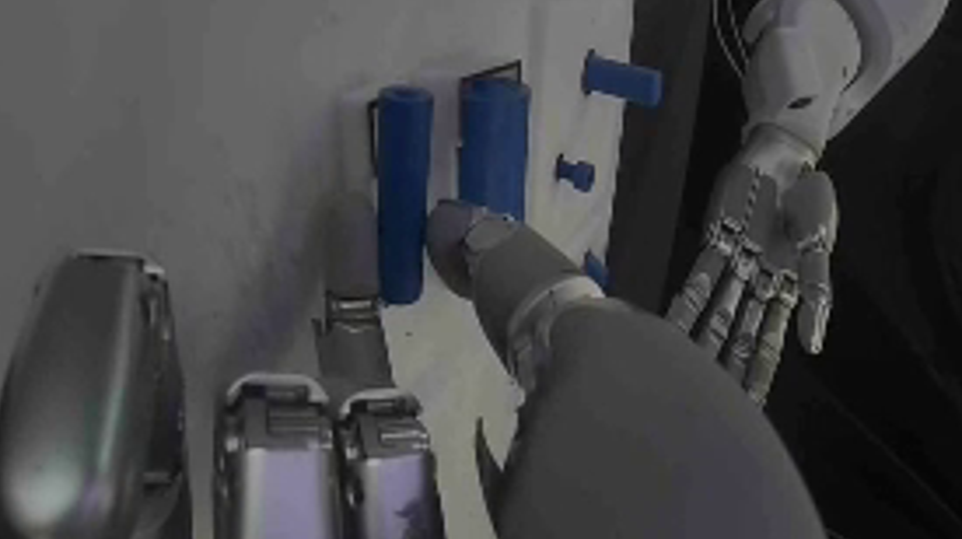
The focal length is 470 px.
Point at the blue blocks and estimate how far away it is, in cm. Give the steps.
Location: (491, 141)
Edge pixels: (460, 141), (526, 141)
Apparent size = 526 − 460 = 66 px
Physical size ≈ 2.5 cm
Depth = focal length × physical size / apparent size = 470 × 2.5 / 66 = 17.8 cm
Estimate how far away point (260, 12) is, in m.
0.11
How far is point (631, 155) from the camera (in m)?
0.41
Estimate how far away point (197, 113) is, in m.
0.11
